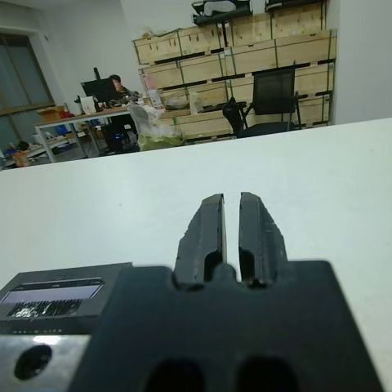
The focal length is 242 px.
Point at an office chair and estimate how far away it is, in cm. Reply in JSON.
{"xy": [266, 101], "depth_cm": 223.8}
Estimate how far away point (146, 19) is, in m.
2.713
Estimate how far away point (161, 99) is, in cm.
281.2
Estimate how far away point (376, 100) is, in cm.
213.2
